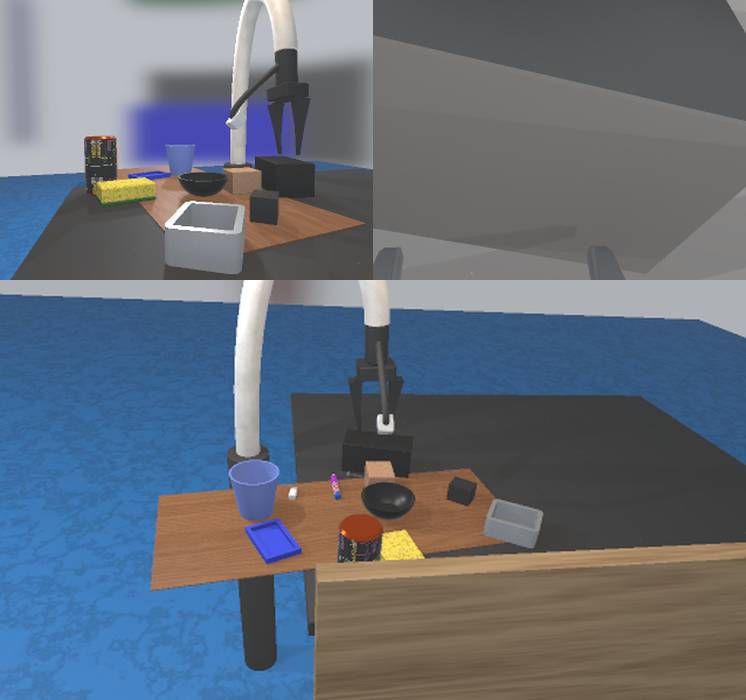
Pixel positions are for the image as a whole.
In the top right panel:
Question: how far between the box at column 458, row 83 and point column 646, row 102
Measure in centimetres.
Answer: 4.2

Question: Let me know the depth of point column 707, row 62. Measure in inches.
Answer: 4.9

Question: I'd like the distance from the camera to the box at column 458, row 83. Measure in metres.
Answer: 0.095

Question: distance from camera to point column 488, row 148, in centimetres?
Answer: 11.0

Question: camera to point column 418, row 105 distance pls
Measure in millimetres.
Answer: 98

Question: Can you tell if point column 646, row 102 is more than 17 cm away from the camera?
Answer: No.

